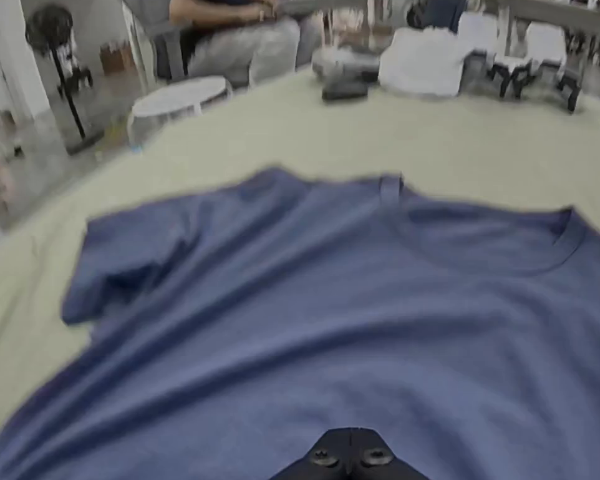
In this image, which is closer: the spot at pixel [164, 314] or the spot at pixel [496, 108]? Reply in plain English.
Answer:
In this photo, of the spot at pixel [164, 314] and the spot at pixel [496, 108], the one closer to the camera is the spot at pixel [164, 314].
How far is the spot at pixel [496, 108] located from the spot at pixel [442, 387]? Answer in centimetres. Reply in plain English.
Answer:
The actual distance between the spot at pixel [496, 108] and the spot at pixel [442, 387] is close to 49.6 cm.
Checking: how far is the spot at pixel [448, 351] from my camera right now? Answer in centimetres. Reply in plain English.
Answer:
Relative to the camera, the spot at pixel [448, 351] sits at a depth of 17.9 cm.
From this vantage point, how far off is the spot at pixel [282, 224]? Answer in centimetres. Reply in plain English.
Answer:
The depth at the spot at pixel [282, 224] is 29.1 cm.
Looking at this photo, what's the depth of the spot at pixel [77, 397]? Answer in centimetres. Reply in plain English.
Answer:
The spot at pixel [77, 397] appears at a camera distance of 17.8 cm.
Is the spot at pixel [442, 387] at less than 36 cm from the camera? True or false?
Answer:
true
Can you tell how far the spot at pixel [483, 249] is from the camera? Answer in centimetres. Reply in plain English.
Answer:
The estimated depth of the spot at pixel [483, 249] from the camera is 23.9 cm.
